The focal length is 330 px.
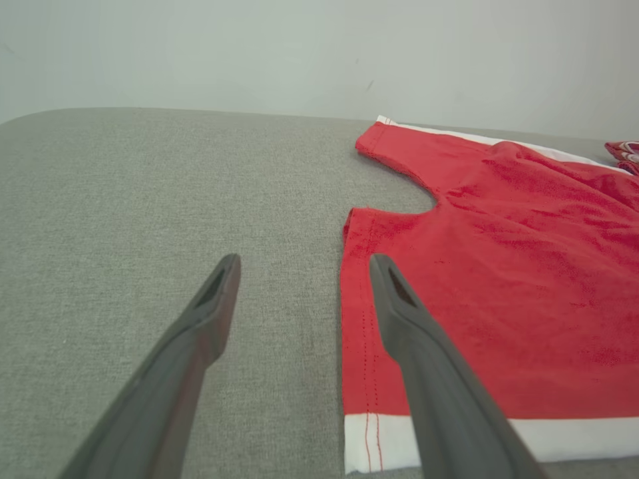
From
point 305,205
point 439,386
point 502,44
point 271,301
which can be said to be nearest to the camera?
point 439,386

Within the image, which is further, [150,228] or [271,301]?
[150,228]

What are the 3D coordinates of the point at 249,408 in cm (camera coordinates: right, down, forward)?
(-3.1, 7.6, 14.5)

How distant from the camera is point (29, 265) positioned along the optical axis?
176 millimetres

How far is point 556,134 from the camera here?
69.0 cm

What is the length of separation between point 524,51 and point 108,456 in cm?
74.5

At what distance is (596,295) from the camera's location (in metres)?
0.216

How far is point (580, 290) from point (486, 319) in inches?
3.15

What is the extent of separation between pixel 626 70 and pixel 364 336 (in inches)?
32.44

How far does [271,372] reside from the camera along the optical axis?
0.156 m

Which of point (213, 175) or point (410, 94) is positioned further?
point (410, 94)

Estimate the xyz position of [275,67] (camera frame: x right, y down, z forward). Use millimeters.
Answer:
(-71, -279, 510)

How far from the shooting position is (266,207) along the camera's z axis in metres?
0.234

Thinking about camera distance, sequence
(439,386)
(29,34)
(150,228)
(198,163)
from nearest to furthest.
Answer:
(439,386) < (150,228) < (198,163) < (29,34)

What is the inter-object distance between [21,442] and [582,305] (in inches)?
12.12

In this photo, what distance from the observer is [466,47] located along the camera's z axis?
54.2cm

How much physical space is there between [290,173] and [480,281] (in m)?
0.163

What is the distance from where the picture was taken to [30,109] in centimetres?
47.6

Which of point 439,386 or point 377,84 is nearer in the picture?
point 439,386

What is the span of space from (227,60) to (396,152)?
1.120 ft

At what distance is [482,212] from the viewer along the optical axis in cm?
25.2

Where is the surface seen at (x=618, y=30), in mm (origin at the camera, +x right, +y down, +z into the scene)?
(539, -377, 566)

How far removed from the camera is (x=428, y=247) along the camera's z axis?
0.223m
